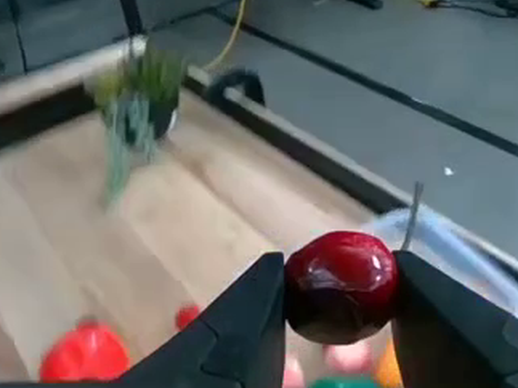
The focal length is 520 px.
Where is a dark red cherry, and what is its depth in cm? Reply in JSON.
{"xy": [342, 270], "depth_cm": 9.4}
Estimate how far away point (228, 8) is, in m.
3.342
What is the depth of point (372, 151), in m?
2.035
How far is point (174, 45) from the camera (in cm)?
297.8
